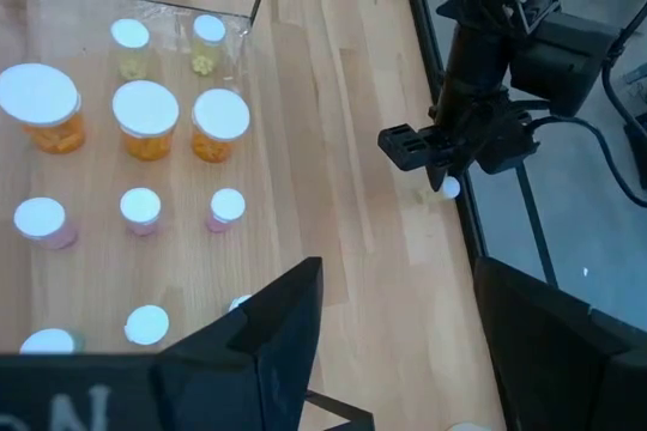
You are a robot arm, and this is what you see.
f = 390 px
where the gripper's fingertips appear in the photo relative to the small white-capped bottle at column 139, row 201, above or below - below
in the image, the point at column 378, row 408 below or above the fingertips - below
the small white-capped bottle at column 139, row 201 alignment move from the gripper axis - 168 millimetres left, 35 millimetres down
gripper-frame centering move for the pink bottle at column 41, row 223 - 217 millimetres left, 38 millimetres down
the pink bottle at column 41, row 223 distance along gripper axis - 138 millimetres
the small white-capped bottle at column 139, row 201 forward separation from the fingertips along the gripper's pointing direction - 172 millimetres
